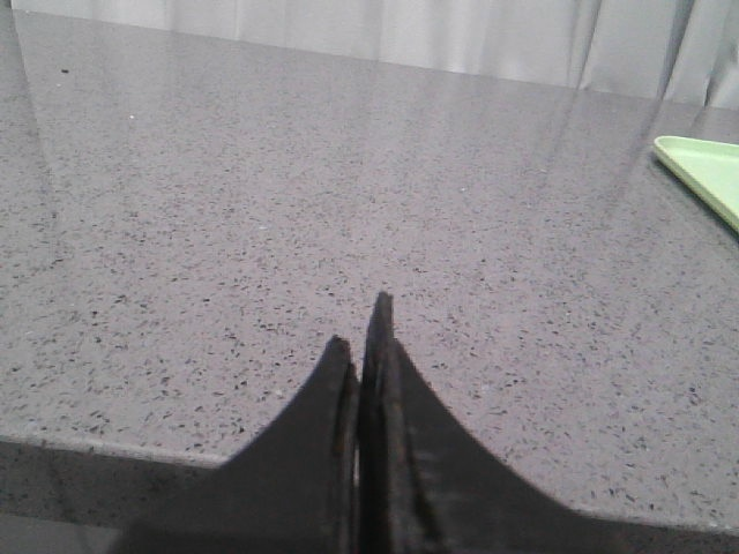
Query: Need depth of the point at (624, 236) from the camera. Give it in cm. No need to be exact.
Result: 34 centimeters
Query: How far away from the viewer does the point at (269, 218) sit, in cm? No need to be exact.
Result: 31 centimeters
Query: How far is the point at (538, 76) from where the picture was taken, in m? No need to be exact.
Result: 0.73 meters
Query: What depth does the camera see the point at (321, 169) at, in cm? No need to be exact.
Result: 38 centimeters
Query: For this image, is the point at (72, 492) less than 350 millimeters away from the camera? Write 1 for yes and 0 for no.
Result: 1
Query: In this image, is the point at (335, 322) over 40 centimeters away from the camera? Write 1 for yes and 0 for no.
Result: 0
